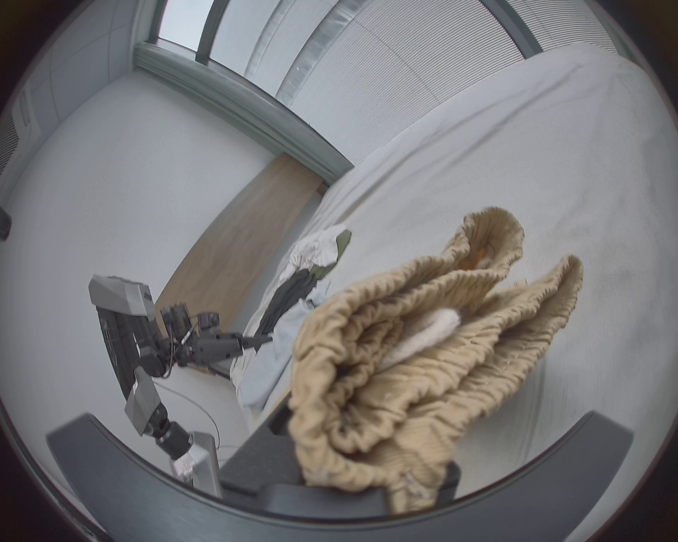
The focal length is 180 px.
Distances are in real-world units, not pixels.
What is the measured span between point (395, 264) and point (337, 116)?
1.239 m

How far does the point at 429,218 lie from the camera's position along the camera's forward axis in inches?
11.74

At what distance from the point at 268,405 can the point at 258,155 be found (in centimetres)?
153.3

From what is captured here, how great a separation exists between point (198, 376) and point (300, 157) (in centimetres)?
152.6

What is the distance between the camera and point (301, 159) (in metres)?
1.234

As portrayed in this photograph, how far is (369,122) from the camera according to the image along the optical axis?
96.7cm

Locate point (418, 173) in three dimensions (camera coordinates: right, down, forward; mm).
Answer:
(206, -252, 410)

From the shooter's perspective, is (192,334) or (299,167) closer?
(192,334)

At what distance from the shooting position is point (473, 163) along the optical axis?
26.6 cm

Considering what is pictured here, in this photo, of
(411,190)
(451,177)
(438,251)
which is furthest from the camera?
(411,190)

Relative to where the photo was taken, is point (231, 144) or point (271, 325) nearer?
point (271, 325)

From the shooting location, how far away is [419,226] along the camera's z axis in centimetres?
31.1

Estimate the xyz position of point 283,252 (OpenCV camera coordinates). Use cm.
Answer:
(-33.9, -12.0, 111.5)

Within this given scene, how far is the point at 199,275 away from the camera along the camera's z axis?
0.814m

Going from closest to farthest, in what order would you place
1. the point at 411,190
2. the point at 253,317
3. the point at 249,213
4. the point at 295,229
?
the point at 411,190, the point at 253,317, the point at 249,213, the point at 295,229

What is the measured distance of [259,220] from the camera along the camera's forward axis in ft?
3.419

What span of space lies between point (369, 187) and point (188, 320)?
637 mm

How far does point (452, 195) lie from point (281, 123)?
1.263m

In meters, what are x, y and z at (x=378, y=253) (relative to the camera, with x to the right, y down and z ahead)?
(0.084, -0.037, 0.370)

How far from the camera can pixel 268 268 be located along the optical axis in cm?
103.5

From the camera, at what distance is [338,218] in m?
0.673

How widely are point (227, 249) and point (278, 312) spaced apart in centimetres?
62.9

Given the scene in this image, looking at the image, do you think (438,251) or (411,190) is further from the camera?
(411,190)
